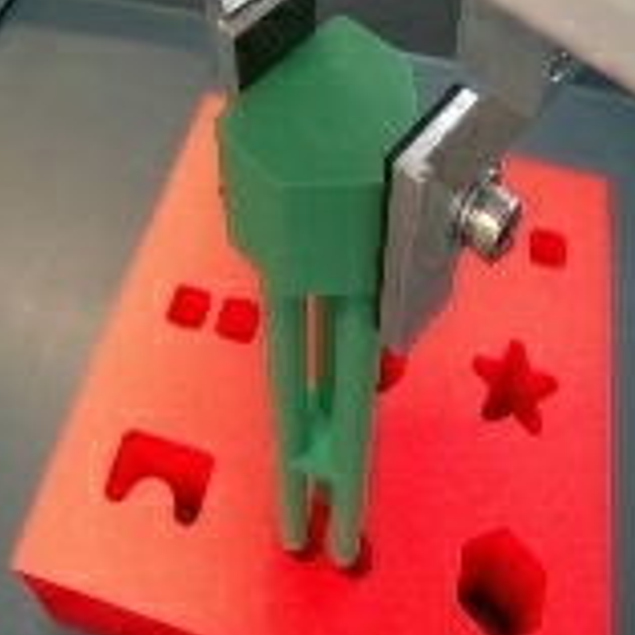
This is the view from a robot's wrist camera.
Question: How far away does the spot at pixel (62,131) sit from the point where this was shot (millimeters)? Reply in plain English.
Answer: Seen from the camera, the spot at pixel (62,131) lies at a depth of 434 mm.

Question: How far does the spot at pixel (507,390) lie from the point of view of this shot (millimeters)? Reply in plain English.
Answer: The camera sees the spot at pixel (507,390) at a depth of 302 mm.

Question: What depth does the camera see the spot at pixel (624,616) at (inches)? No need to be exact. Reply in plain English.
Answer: The z-distance from the camera to the spot at pixel (624,616) is 11 in.

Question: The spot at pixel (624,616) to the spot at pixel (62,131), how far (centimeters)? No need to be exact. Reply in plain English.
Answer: The distance of the spot at pixel (624,616) from the spot at pixel (62,131) is about 40 cm.

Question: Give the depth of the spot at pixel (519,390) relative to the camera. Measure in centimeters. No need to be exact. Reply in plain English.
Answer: In camera coordinates, the spot at pixel (519,390) has a depth of 30 cm.

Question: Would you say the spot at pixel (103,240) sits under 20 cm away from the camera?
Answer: No

